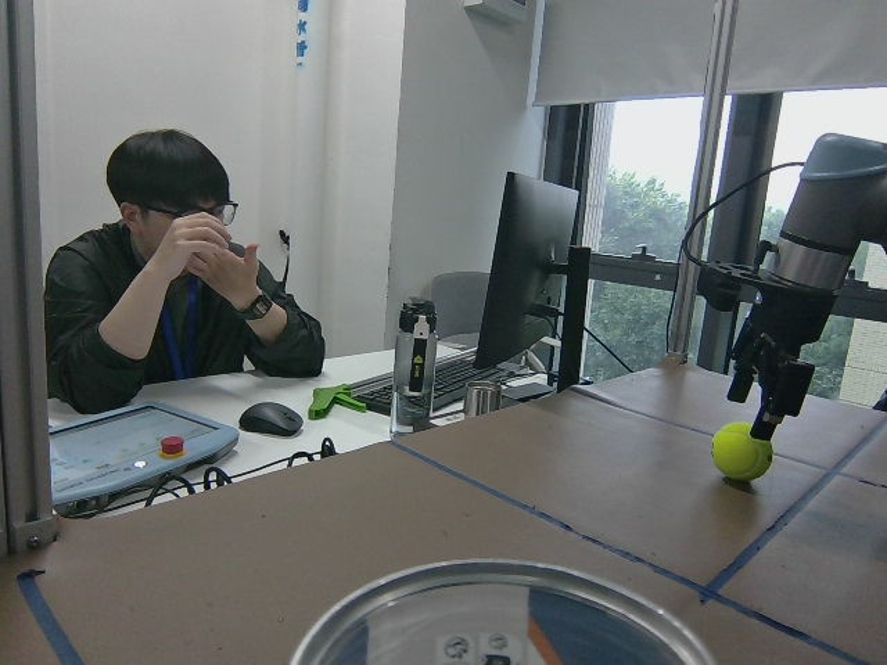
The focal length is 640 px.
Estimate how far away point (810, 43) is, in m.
2.163
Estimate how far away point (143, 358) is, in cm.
108.9
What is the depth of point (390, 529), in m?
0.582
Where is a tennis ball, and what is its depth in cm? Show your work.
Pixel: (743, 457)
Edge pixels: (741, 423), (741, 480)
Apparent size = 480 - 423 = 57 px
Real size ~ 6.5 cm
Depth = focal length * real size / apparent size = 640 * 6.5 / 57 = 73.0 cm
